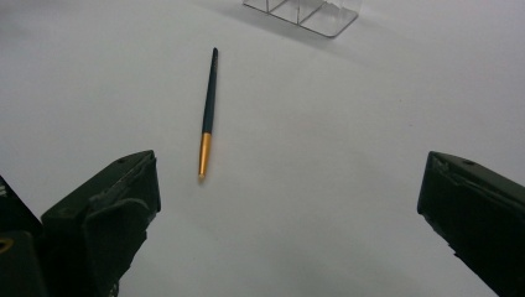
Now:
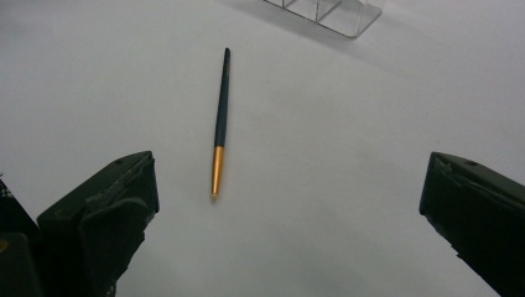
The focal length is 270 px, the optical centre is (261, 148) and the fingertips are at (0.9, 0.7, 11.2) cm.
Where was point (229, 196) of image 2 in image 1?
[218, 190]
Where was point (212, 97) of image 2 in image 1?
[200, 91]
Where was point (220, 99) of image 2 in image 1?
[208, 93]
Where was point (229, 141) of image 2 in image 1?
[217, 132]
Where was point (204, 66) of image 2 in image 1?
[194, 64]
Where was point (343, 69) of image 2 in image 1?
[323, 65]
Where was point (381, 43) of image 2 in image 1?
[358, 42]
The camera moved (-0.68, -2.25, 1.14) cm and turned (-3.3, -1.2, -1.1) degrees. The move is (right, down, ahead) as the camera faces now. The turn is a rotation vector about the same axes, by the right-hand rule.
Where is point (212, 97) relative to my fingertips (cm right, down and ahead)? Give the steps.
In image 1: (200, 91)
Lens distortion: small
With the camera's turn undone = (200, 91) rotated by (3.3, 1.2, 1.1) degrees = (206, 74)
Disparity in y = 74 - 97 = -23 px
Pixels from centre = 74 - 148 = -74 px
Depth = (focal length * move down - pixels from centre * move ahead) / disparity = (270 * (-2.25) - (-74) * 1.14) / (-23) = (-607.5 - (-84.36)) / (-23) = -523.14 / (-23) = 22.7 cm
Right of the camera = (x - centre x) * depth / focal length = (212 - 261) * 22.7 / 270 = -4.1 cm
Down from the camera = (y - centre y) * depth / focal length = (97 - 148) * 22.7 / 270 = -4.3 cm
Offset = (right, down, depth) - fingertips = (-4.1, -4.3, 22.7) - (0.9, 0.7, 11.2) = (-5.0, -5.0, 11.5) cm
Would the fingertips close on that exact spot? no
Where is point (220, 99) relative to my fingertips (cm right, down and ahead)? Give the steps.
In image 1: (208, 93)
Lens distortion: small
With the camera's turn undone = (208, 93) rotated by (3.3, 1.2, 1.1) degrees = (214, 76)
Disparity in y = 76 - 99 = -23 px
Pixels from centre = 76 - 148 = -72 px
Depth = (focal length * move down - pixels from centre * move ahead) / disparity = (270 * (-2.25) - (-72) * 1.14) / (-23) = (-607.5 - (-82.08)) / (-23) = -525.42 / (-23) = 22.8 cm
Right of the camera = (x - centre x) * depth / focal length = (220 - 261) * 22.8 / 270 = -3.5 cm
Down from the camera = (y - centre y) * depth / focal length = (99 - 148) * 22.8 / 270 = -4.1 cm
Offset = (right, down, depth) - fingertips = (-3.5, -4.1, 22.8) - (0.9, 0.7, 11.2) = (-4.4, -4.8, 11.6) cm
Would the fingertips close on that exact spot? no
